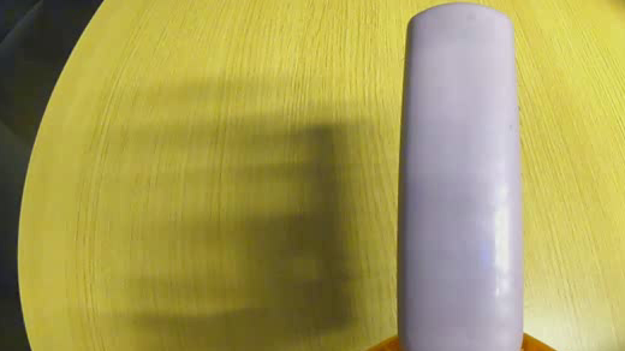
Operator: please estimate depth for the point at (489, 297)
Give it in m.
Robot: 0.094 m.
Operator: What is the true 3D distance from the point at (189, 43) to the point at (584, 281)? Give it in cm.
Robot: 39.8 cm.
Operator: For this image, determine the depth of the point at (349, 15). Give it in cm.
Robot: 32.4 cm.
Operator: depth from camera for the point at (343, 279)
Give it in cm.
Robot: 24.0 cm.
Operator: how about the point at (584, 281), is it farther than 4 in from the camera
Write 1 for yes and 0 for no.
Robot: 1
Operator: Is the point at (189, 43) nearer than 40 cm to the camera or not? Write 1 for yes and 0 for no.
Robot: 1
